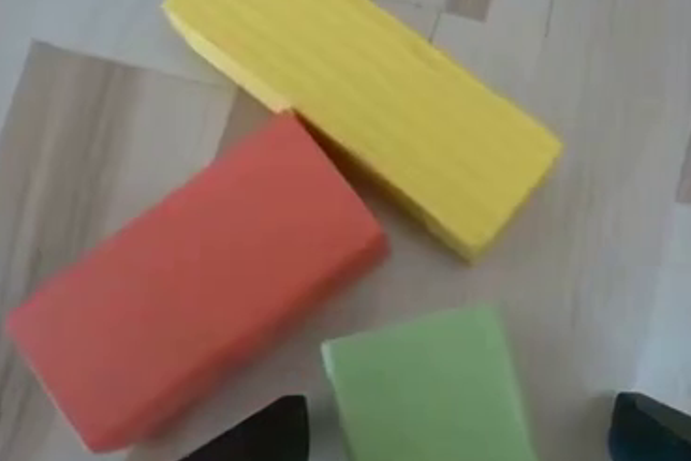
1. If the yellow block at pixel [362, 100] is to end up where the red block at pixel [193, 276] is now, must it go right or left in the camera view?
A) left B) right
A
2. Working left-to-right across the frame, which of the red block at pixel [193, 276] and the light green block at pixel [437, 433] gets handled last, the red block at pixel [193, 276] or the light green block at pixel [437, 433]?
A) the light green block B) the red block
A
